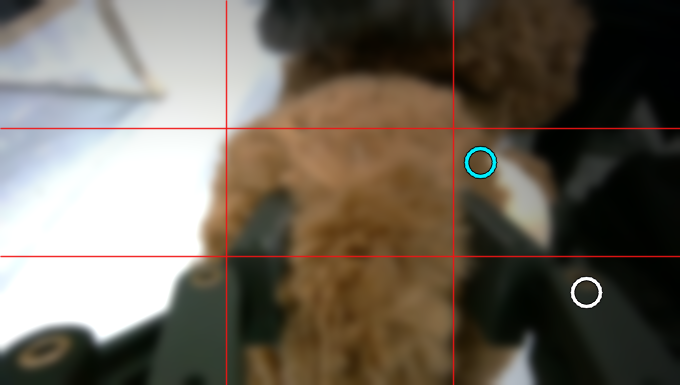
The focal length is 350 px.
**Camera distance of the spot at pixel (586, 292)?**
2.4 inches.

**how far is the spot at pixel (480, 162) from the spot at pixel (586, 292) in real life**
1.9 inches.

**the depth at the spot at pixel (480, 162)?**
4.0 inches.

